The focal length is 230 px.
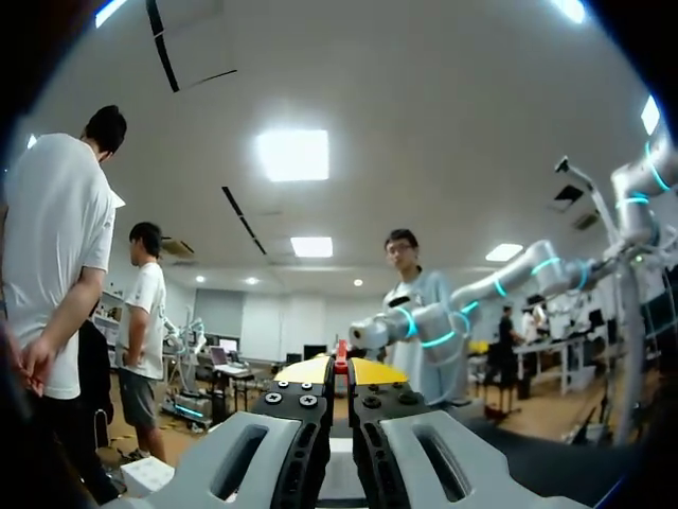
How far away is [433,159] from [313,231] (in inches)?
73.01

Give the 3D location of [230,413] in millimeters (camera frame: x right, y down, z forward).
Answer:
(-1456, 1945, 2127)

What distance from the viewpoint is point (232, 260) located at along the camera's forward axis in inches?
149.87

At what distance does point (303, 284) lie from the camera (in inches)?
185.47

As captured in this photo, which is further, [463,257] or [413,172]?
[463,257]

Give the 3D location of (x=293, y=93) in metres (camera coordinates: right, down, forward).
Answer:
(-0.365, -1.228, 1.281)

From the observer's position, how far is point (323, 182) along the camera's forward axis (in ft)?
7.312

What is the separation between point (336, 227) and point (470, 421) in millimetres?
2745

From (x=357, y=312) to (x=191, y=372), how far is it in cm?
371.8

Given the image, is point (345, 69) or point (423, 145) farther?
point (423, 145)

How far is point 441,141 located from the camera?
5.496ft

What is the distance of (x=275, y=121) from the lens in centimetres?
149.5

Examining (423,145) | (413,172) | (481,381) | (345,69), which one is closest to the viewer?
(345,69)

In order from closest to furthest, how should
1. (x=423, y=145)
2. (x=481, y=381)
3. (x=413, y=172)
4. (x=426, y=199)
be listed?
(x=423, y=145)
(x=413, y=172)
(x=426, y=199)
(x=481, y=381)

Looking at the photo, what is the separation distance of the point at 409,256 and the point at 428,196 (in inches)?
66.51

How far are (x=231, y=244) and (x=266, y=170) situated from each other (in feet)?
5.825

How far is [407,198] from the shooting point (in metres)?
2.461

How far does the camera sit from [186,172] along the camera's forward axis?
1812mm

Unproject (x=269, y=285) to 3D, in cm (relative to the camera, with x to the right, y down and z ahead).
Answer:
(-164.0, 53.6, 476.4)

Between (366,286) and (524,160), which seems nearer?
(524,160)

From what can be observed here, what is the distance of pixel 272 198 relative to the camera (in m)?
2.406

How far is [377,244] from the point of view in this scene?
3468 mm

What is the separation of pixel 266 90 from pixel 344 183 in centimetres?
125.9
